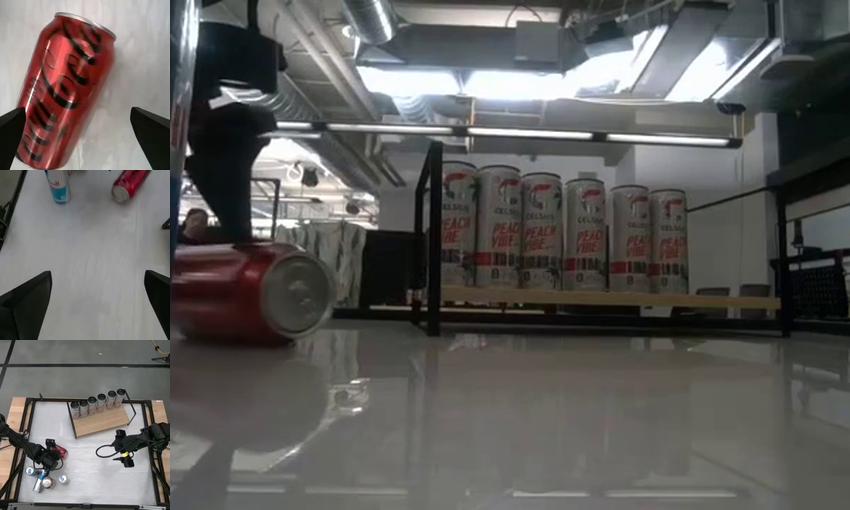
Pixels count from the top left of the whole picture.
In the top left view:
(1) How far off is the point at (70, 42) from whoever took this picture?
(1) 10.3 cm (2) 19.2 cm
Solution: (1) 10.3 cm
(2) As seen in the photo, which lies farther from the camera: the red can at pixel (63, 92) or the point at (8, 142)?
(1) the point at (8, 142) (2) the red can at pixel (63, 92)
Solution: (2) the red can at pixel (63, 92)
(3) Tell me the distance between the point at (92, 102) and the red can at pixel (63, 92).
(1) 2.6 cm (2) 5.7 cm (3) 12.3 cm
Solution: (1) 2.6 cm
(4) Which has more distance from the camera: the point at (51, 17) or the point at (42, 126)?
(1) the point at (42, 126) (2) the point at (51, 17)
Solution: (2) the point at (51, 17)
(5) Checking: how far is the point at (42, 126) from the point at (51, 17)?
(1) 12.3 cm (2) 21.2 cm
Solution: (1) 12.3 cm
